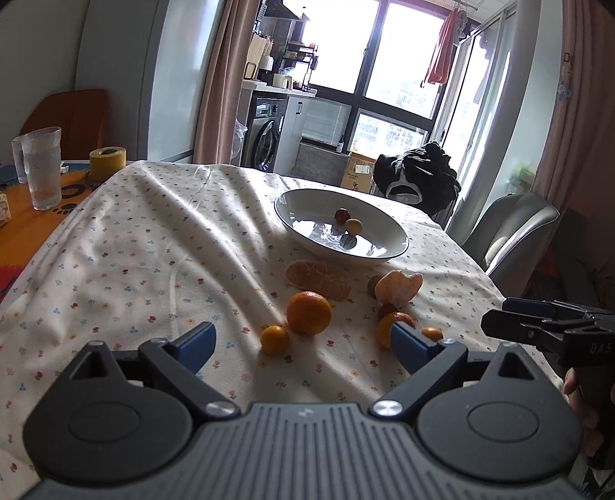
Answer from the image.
Along the camera's viewing axis, the surface at column 461, row 60 is 168.0 cm out.
The surface at column 392, row 137 sits 268.0 cm from the camera.
Seen from the camera, the surface at column 294, row 93 lies at a depth of 201.4 cm.
